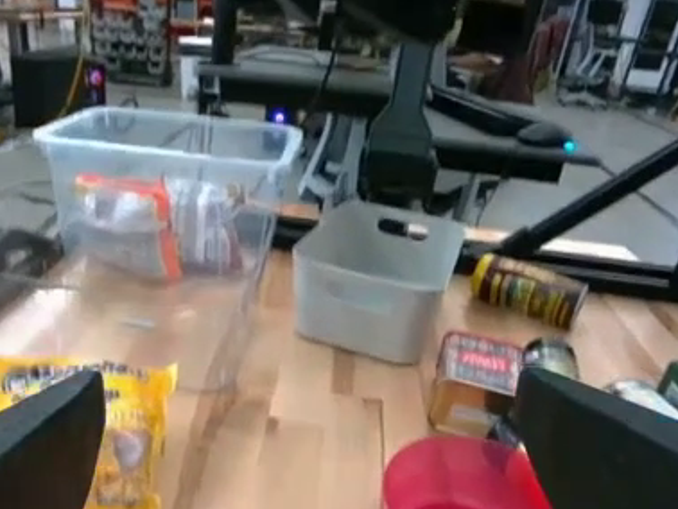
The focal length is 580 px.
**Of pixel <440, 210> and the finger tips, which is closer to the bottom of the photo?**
The finger tips.

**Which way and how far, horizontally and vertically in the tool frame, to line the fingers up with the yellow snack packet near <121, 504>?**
9.1 centimeters left, then 17.3 centimeters down.

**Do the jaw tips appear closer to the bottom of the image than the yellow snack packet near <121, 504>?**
No.

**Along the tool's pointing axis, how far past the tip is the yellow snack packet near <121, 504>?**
~17.5 centimeters.

